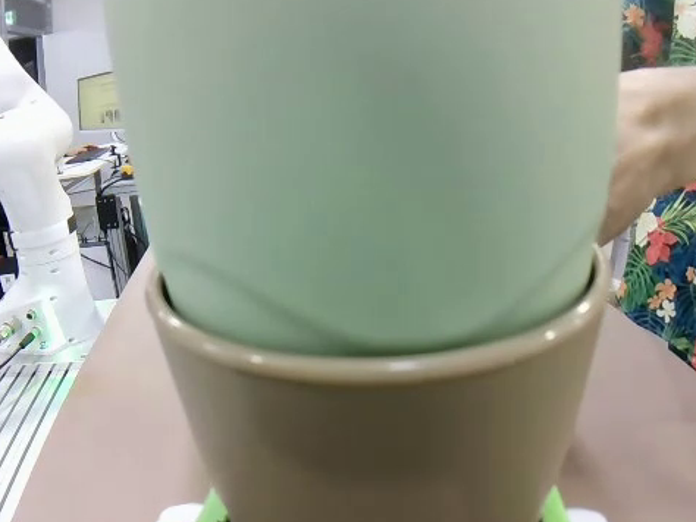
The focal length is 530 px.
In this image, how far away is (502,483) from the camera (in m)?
0.071

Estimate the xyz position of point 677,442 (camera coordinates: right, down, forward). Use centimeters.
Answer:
(26.4, 14.0, 34.5)

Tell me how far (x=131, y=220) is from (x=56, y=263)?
1742 mm

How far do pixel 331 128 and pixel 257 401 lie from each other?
35 millimetres

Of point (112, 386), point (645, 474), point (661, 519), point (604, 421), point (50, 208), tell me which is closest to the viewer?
point (661, 519)

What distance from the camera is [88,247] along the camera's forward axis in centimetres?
236.3

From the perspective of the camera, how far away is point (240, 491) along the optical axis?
3.07 inches

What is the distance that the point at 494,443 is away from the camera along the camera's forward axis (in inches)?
2.60

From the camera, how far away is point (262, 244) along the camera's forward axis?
61 millimetres

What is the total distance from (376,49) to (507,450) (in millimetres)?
55

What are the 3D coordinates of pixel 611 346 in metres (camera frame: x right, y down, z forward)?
(0.273, 0.085, 0.493)

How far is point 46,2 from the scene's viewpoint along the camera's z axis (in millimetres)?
3659

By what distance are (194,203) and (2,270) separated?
2.367 meters

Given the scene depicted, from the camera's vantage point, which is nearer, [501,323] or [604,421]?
[501,323]

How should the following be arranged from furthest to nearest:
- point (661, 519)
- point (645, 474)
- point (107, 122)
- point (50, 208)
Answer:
1. point (107, 122)
2. point (50, 208)
3. point (645, 474)
4. point (661, 519)

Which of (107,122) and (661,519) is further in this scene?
(107,122)

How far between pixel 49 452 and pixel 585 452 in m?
0.422

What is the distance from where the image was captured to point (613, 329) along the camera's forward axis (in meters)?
0.530

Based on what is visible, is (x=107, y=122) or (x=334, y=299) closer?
(x=334, y=299)

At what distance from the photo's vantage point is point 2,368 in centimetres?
72.8

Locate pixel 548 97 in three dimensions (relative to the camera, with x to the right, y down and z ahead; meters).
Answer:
(0.023, -0.019, 0.055)

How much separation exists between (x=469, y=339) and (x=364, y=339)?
13 millimetres

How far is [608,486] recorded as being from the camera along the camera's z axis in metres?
0.312
